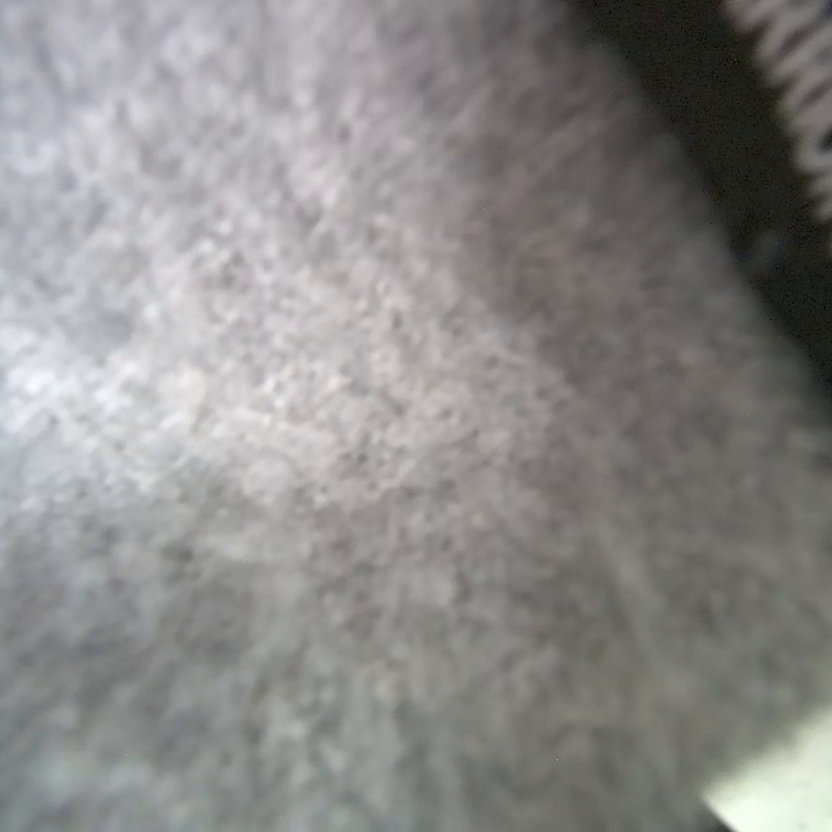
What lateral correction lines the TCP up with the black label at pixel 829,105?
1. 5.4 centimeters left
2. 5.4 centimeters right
2
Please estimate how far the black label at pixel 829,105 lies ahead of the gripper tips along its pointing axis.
0.7 centimeters.
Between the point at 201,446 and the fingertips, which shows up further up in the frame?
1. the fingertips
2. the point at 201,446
2
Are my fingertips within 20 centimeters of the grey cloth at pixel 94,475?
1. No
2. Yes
2
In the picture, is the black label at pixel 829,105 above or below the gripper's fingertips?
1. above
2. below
1
